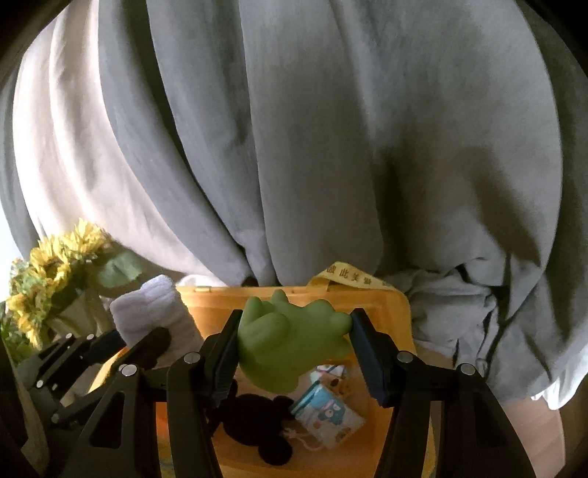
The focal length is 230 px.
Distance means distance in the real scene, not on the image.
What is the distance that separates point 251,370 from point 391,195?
0.829 feet

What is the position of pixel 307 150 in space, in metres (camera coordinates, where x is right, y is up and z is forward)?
(0.008, 0.085, 0.176)

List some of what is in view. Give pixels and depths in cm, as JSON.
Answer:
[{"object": "blue-and-white packet", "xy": [327, 411], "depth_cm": 18.7}, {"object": "yellow strap", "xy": [349, 275], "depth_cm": 20.8}, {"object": "lavender cloth", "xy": [147, 309], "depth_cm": 12.6}, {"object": "black plush mouse", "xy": [257, 423], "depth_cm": 18.9}, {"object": "green soft toy", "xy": [290, 338], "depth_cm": 10.2}]

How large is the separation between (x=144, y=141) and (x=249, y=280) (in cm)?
23.7

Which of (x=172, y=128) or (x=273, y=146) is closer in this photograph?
(x=273, y=146)

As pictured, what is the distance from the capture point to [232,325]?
0.103 meters

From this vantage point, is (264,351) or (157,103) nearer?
(264,351)

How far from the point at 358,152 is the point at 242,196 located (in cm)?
13.6

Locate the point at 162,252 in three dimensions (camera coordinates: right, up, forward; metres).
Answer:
(-0.246, 0.001, 0.359)

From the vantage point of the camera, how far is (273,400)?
0.710 feet

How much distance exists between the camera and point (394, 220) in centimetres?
28.1

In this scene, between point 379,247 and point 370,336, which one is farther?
point 379,247

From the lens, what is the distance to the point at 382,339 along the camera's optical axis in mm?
87

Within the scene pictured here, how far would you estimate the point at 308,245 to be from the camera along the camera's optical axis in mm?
242

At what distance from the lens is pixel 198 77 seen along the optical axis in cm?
16.1

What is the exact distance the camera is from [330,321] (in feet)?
0.364

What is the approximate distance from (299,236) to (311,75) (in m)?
0.157

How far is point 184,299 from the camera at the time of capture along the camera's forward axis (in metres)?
0.250
